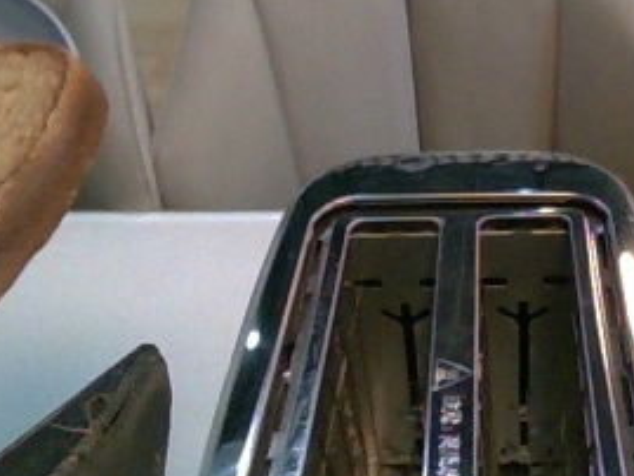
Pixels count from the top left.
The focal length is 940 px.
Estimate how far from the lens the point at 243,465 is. 29.6 centimetres.
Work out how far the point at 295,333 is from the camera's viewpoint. 35.0 centimetres.
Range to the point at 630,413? 29.1 centimetres.
